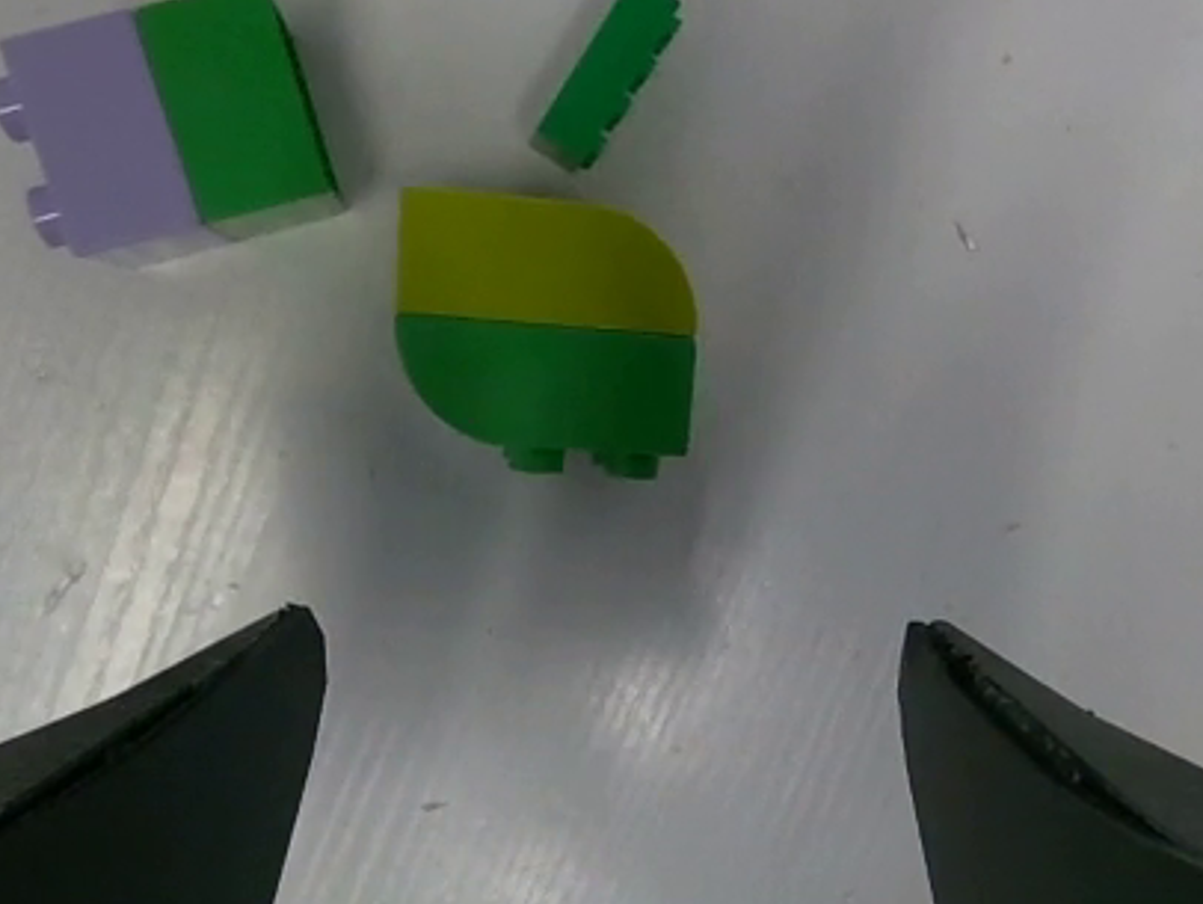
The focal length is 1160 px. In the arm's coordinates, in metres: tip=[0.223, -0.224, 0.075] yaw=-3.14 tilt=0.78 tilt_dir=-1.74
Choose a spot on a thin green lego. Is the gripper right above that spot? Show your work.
Thin green lego: at (605, 72)
Going straight down, the gripper lands at: (564, 554)
Gap right in the picture ≈ 0.006 m
Gap up in the picture ≈ 0.084 m
Picture right, in the arm's axes = (cos(yaw), sin(yaw)) = (cos(-3.14), sin(-3.14)) = (-1.000, -0.002)
Picture up, in the arm's axes = (-sin(yaw), cos(yaw)) = (0.002, -1.000)
Move = gap right × picture right + gap up × picture up = 0.006 × (-1.000, -0.002) + 0.084 × (0.002, -1.000) = (-0.006, -0.084) m
New position = tip + move = (0.223, -0.224) + (-0.006, -0.084) = (0.217, -0.308) m
Length of the move = √((-0.006)² + (-0.084)²) = 0.084 m
Lined up (within 0.02 m)? 0.084 ≥ 0.02, so no
